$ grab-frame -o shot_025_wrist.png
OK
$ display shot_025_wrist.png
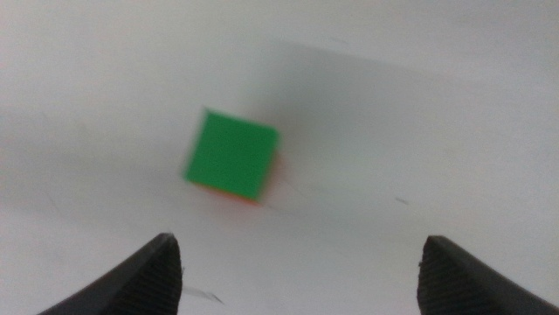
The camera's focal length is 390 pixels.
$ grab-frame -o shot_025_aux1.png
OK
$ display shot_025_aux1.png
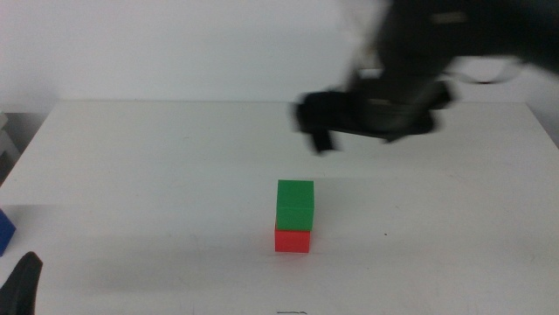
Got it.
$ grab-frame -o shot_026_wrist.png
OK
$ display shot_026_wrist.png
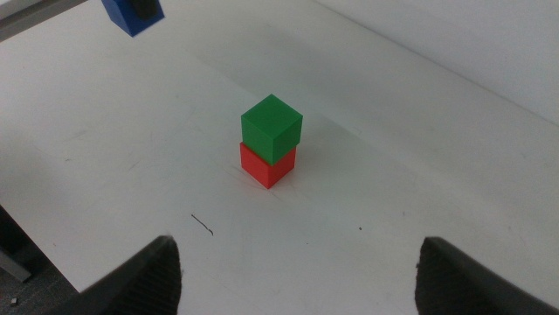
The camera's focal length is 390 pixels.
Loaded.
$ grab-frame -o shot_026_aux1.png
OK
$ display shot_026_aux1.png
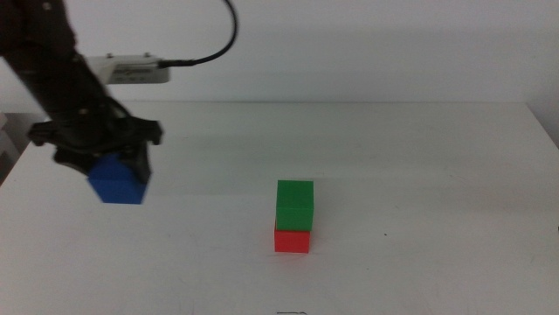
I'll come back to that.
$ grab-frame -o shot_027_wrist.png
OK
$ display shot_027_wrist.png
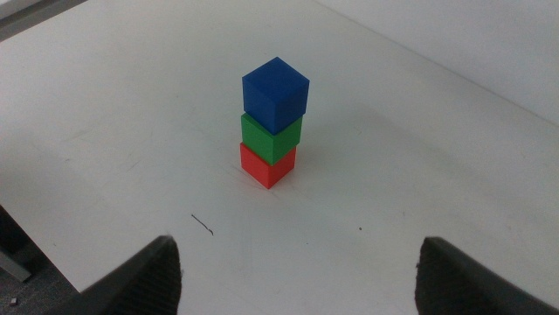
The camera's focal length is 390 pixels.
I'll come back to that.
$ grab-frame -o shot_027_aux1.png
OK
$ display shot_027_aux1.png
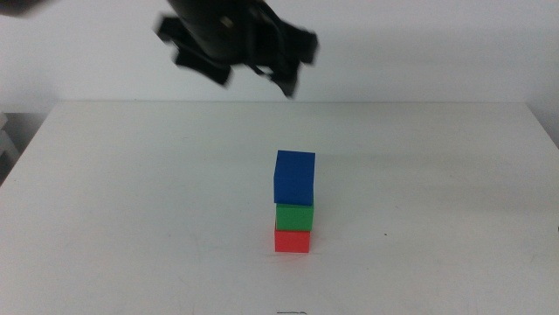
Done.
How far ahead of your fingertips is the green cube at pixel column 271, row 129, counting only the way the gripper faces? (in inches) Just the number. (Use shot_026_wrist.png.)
12.3
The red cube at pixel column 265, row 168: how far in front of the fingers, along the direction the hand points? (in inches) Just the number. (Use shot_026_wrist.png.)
13.4
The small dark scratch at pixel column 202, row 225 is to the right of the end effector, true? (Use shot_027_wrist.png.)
No
